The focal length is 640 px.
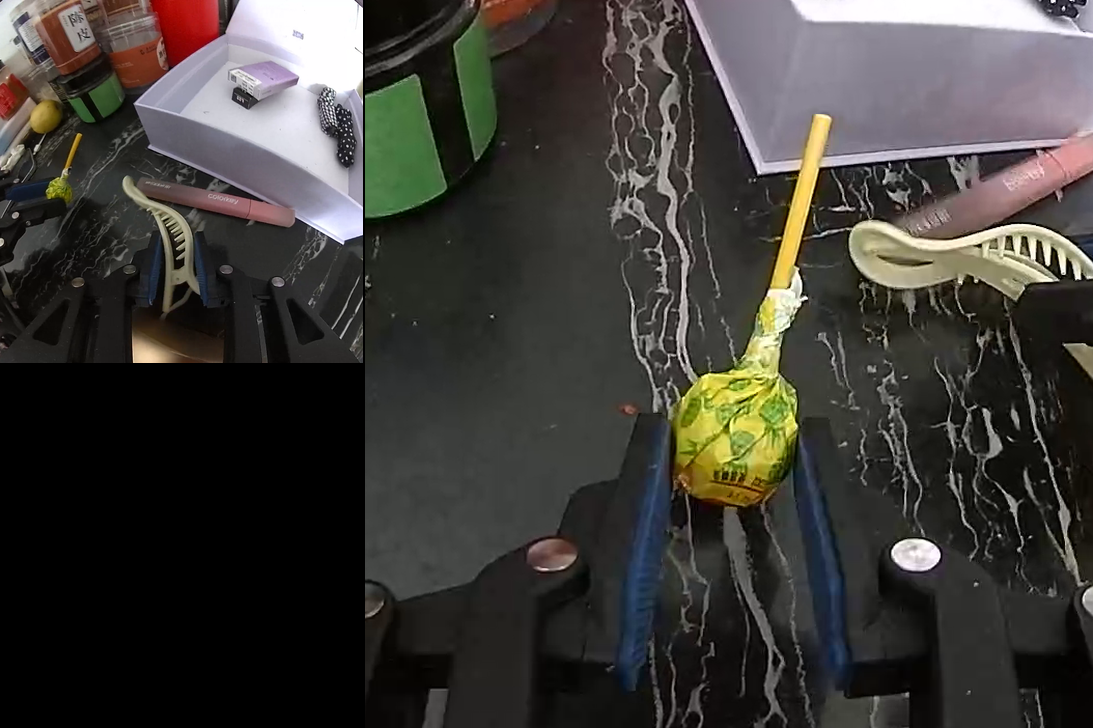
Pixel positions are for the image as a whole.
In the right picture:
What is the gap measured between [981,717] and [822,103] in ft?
0.527

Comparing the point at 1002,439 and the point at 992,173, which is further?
the point at 992,173

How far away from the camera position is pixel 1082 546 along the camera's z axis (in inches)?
6.07

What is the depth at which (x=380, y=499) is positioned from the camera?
0.133 meters

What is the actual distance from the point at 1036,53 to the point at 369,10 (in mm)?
192

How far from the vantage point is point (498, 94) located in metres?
0.190

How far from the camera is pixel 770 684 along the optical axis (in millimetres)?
131

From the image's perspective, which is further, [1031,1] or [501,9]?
[1031,1]

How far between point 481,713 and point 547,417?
0.323ft

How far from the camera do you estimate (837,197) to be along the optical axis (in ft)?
0.630

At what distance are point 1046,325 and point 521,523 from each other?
14.6cm

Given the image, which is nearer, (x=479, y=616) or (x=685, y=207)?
(x=479, y=616)

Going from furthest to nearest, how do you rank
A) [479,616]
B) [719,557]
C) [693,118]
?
1. [693,118]
2. [719,557]
3. [479,616]

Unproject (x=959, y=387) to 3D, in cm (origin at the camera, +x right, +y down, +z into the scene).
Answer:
(6.4, 0.8, 17.0)

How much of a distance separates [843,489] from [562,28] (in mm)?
200

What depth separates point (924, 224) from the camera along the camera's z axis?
0.176 meters

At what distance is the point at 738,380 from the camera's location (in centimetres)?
11.8

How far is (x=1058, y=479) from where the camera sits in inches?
6.38

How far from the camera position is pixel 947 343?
0.576 ft

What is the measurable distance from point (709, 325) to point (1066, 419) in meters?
0.109

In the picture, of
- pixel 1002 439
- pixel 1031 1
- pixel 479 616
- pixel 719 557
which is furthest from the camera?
pixel 1031 1

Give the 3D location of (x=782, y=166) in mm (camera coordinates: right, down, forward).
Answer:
(17, -61, 191)

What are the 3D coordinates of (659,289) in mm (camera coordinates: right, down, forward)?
(-19, -20, 169)
